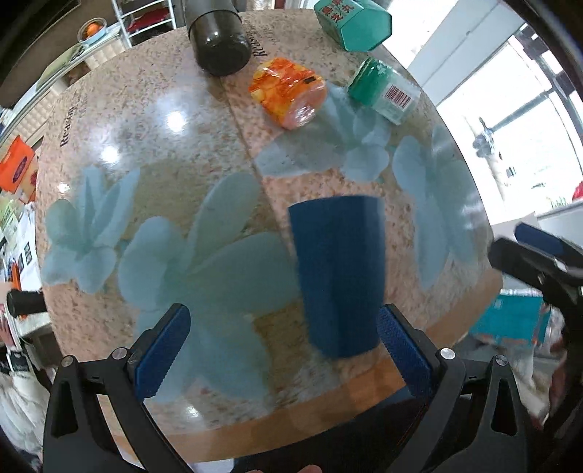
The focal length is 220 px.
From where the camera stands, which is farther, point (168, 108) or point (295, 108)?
point (168, 108)

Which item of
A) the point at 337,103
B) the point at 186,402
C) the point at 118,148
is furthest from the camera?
the point at 337,103

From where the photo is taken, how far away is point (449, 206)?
9.55 inches

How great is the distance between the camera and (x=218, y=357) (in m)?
0.184

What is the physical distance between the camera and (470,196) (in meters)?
0.254

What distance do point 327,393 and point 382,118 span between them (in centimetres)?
33.7

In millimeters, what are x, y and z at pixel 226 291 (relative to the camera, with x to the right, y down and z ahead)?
(-55, 45, 193)

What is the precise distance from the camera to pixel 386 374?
0.664ft

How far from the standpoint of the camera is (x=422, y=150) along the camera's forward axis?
0.247 meters

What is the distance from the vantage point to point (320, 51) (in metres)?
0.250

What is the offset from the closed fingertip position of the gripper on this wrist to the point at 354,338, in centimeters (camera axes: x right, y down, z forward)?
(4.9, 3.5, 1.5)

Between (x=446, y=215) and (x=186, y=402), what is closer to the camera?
(x=186, y=402)

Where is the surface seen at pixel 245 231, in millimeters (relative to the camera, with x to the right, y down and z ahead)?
(-38, -10, 202)

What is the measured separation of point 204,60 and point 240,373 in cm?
33.4

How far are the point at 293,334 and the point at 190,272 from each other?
0.364 feet

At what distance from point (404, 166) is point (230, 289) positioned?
0.242 meters

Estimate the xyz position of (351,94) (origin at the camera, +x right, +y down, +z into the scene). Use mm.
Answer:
(78, -181, 222)

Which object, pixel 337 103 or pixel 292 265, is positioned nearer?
pixel 292 265

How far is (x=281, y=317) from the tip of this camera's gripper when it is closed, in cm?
7.5

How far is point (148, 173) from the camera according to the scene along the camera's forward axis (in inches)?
7.67

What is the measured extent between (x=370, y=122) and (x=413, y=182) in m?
0.093

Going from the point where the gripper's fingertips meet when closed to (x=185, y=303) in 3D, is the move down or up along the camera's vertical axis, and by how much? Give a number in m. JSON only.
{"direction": "down", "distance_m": 0.022}

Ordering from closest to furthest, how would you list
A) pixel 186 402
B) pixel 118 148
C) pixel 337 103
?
1. pixel 186 402
2. pixel 118 148
3. pixel 337 103

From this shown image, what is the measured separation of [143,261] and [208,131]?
0.493ft

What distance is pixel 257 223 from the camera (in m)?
0.204

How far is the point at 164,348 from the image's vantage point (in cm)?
7.8

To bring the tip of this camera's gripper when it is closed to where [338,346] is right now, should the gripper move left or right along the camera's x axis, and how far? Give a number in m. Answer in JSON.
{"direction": "right", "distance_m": 0.037}
